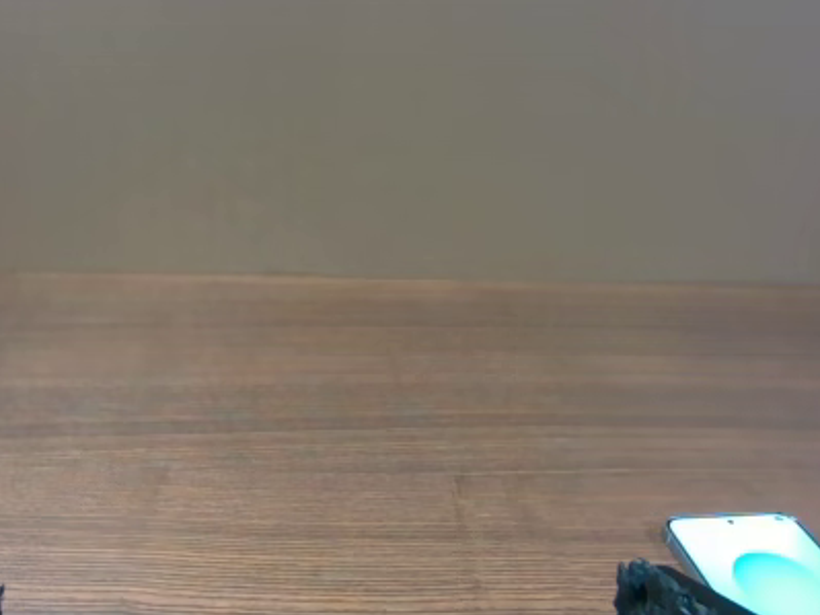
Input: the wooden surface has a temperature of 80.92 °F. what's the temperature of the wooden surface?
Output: 80.92 °F
Input: Is the phone seen at 784,572 less than 20 centimetres away from the gripper tips or not? Return a boolean.
Output: false
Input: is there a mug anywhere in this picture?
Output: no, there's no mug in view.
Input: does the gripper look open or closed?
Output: it looks open, with a dark tip at the lower right and just a sliver of something dark at the far left edge.
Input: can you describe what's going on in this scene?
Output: a brown wood-grain surface fills the lower part of the view, with a plain greyish area behind it. a phone-like device with a lit white and turquoise screen is partly visible in the bottom right corner, next to a dark gripper tip. the rest of the surface is empty.
